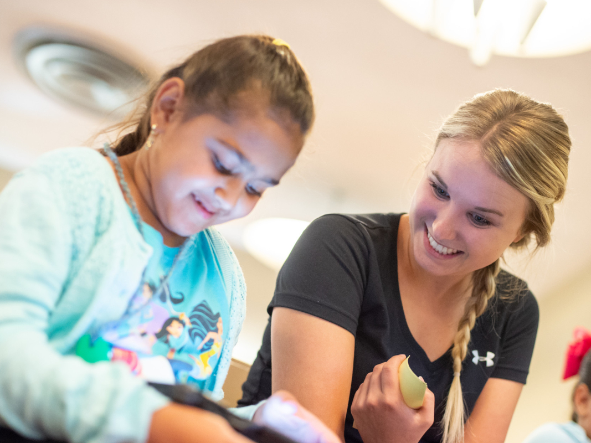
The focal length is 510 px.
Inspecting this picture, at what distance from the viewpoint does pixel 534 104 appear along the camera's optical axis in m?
1.02

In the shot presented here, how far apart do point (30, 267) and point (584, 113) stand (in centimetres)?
200

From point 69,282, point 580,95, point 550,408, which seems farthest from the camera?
point 550,408

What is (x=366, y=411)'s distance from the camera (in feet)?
2.54

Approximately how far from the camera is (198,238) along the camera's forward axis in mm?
800

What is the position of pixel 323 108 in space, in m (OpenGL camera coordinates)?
(0.12, 0.51, -2.27)

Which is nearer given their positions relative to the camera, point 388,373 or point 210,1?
point 388,373

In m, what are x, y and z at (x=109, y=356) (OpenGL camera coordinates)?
(-0.21, -0.16, -0.58)

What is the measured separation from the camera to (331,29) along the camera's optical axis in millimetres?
1841

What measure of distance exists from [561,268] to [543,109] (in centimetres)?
228

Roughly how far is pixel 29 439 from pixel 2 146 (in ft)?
11.7

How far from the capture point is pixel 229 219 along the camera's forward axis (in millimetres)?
693

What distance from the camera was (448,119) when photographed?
106cm

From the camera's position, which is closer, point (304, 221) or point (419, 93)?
point (419, 93)

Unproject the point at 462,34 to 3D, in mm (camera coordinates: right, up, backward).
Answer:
(469, 526, -1432)

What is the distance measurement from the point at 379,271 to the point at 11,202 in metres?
0.68

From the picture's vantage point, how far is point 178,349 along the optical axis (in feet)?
2.20

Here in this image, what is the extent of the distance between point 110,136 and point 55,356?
2.18 feet

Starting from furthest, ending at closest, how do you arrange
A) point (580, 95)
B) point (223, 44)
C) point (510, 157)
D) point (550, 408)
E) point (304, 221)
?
point (304, 221) > point (550, 408) > point (580, 95) > point (510, 157) > point (223, 44)

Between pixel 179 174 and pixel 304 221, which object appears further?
pixel 304 221

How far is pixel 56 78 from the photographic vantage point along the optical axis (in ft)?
7.87

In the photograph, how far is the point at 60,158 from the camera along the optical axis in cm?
58

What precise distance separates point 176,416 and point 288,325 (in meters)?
0.46
